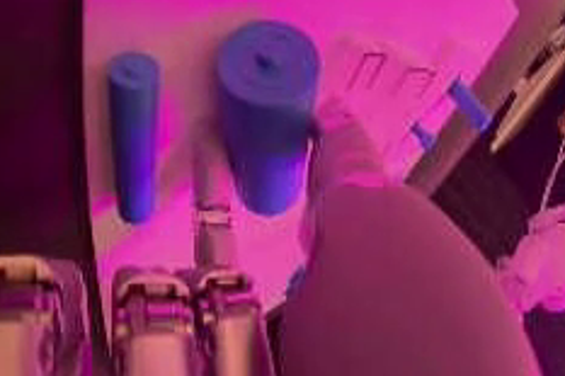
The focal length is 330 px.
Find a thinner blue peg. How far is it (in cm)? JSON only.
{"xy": [132, 132], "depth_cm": 8.4}
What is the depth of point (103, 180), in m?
0.107
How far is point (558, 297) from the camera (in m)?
0.331
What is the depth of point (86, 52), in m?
0.073
